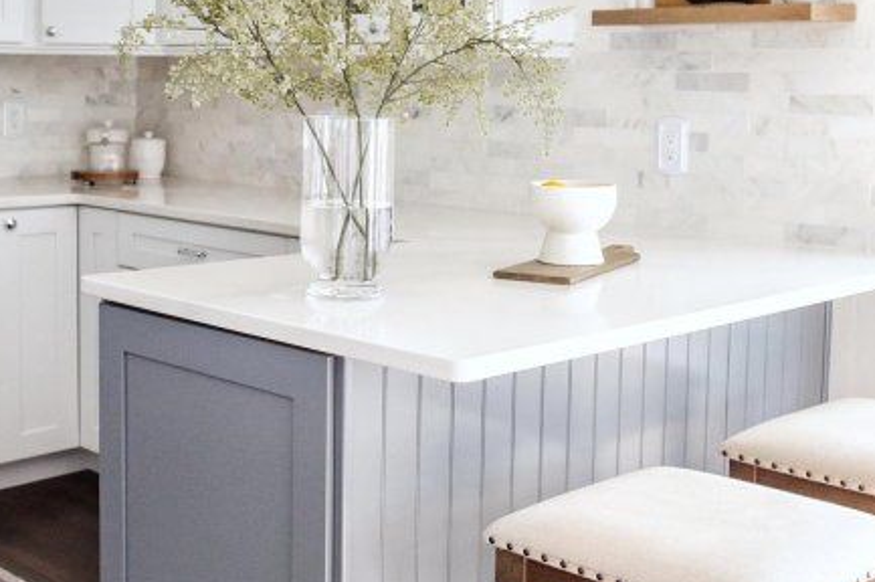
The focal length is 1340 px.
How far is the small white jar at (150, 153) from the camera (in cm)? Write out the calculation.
Edges: (147, 130), (147, 183)
Physical size ≈ 18.0 cm
Size in pixels = 183 - 130 = 53 px
Distance = focal length * physical size / size in pixels = 1340 * 18.0 / 53 = 455.1 cm
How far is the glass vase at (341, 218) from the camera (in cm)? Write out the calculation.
Edges: (349, 116), (343, 300)
Physical size ≈ 29.4 cm
Size in pixels = sqrt((349 - 343)^2 + (300 - 116)^2) = 184 px
Distance = focal length * physical size / size in pixels = 1340 * 29.4 / 184 = 214.1 cm
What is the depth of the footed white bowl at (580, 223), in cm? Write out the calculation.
Edges: (574, 182), (574, 267)
Physical size ≈ 15.6 cm
Size in pixels = 267 - 182 = 85 px
Distance = focal length * physical size / size in pixels = 1340 * 15.6 / 85 = 245.9 cm
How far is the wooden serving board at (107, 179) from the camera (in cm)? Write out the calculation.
Edges: (70, 178), (137, 178)
Physical size ≈ 22.0 cm
Size in pixels = 137 - 70 = 67 px
Distance = focal length * physical size / size in pixels = 1340 * 22.0 / 67 = 440.0 cm
